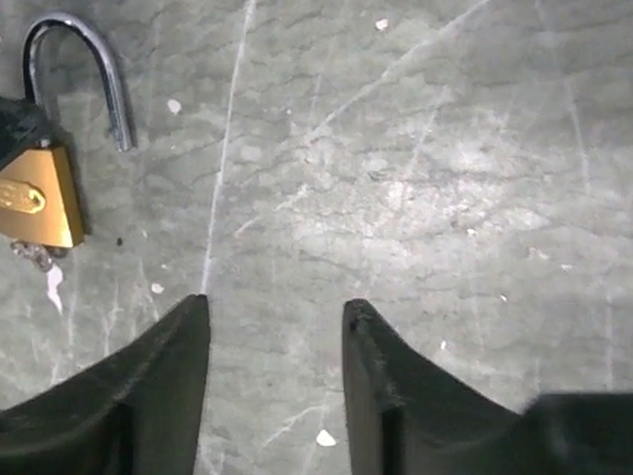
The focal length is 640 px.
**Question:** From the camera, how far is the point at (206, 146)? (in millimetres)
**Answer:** 256mm

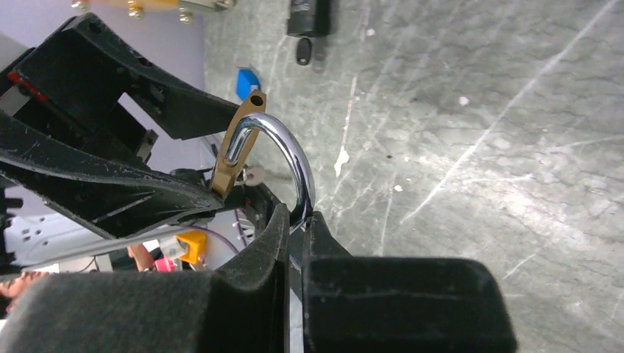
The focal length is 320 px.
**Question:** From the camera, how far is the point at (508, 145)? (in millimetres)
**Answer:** 203mm

